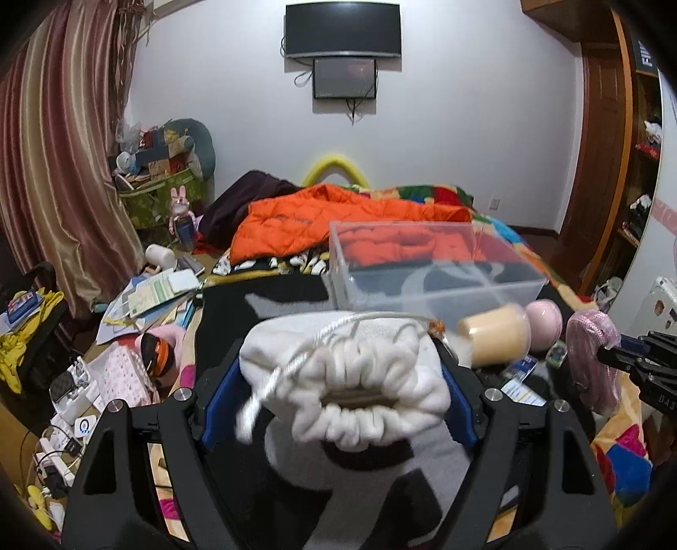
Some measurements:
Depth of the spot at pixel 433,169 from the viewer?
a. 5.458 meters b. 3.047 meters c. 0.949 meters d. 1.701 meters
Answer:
d
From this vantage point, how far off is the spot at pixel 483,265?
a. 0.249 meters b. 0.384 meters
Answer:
b
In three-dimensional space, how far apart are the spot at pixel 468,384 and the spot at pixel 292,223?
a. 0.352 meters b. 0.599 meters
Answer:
b
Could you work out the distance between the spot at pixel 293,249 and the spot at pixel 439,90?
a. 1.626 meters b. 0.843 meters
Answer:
a
